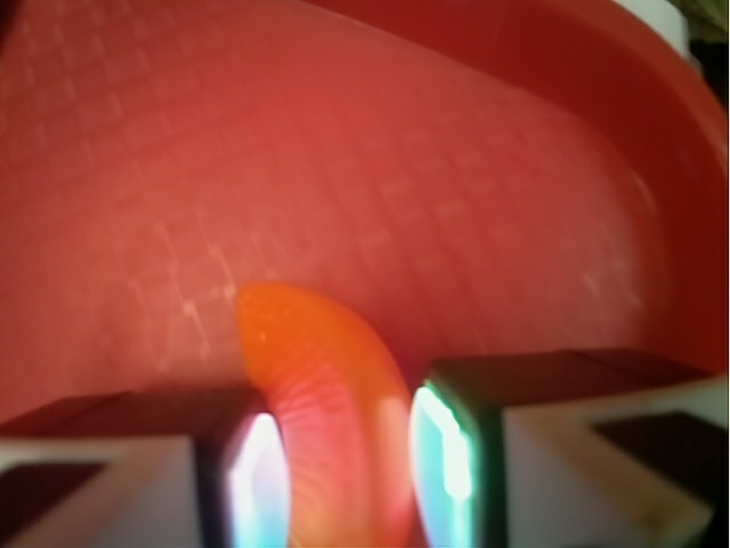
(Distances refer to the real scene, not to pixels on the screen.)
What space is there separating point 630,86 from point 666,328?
0.050 meters

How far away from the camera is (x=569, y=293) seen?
0.243 feet

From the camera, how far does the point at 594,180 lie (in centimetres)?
7.7

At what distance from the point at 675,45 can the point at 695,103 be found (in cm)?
4.1

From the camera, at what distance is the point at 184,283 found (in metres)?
0.070

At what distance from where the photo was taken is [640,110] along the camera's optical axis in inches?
2.79

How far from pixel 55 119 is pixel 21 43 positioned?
0.024m

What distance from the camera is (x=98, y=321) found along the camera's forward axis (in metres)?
0.068

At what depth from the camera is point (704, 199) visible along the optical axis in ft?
0.224

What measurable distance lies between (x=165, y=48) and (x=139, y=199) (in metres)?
0.033

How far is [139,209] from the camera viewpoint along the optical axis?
0.071 meters

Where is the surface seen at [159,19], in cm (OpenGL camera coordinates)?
(-4.0, 5.6, -7.6)

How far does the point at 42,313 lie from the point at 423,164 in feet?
0.260

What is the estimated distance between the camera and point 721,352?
0.066 meters

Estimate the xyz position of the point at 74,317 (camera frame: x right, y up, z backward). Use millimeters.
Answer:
(-51, -7, -68)

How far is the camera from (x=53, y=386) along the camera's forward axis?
0.217ft

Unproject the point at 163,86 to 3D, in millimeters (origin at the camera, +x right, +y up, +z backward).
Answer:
(-37, 40, -74)

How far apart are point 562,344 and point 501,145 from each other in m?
0.042
